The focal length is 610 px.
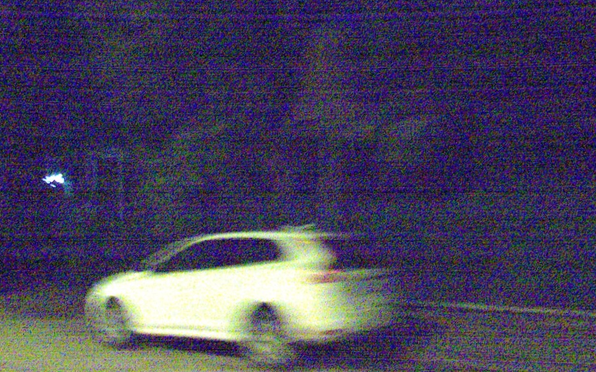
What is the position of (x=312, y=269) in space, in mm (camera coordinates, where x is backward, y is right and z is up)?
(-6834, 155, -916)

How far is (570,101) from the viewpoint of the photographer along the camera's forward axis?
16234mm

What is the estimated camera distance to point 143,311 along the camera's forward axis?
822cm

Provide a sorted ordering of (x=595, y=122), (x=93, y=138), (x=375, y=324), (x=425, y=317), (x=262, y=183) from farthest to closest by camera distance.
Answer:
(x=93, y=138) > (x=595, y=122) > (x=262, y=183) > (x=425, y=317) > (x=375, y=324)

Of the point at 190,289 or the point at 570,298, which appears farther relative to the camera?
the point at 570,298

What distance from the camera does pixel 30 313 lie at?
43.0ft

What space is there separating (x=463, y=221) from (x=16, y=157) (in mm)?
14119

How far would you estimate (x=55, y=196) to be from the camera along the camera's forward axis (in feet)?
60.8

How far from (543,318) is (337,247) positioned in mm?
4676

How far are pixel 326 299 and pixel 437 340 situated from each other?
2.43 m

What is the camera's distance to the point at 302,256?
708 centimetres

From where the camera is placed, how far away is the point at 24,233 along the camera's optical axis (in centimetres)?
1814

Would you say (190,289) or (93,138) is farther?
(93,138)

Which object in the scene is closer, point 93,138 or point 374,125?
point 374,125

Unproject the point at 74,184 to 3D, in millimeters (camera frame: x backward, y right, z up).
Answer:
(-23130, -8728, 62)

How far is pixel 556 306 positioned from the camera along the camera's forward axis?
9.84m

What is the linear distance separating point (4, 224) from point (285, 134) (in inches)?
432

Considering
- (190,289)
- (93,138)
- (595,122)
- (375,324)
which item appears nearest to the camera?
(375,324)

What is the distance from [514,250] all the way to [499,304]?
0.95 meters

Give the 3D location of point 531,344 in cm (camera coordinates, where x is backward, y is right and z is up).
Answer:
(-800, 299, -200)

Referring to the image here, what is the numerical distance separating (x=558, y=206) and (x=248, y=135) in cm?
694

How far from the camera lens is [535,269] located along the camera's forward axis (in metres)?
9.71

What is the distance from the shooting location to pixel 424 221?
424 inches
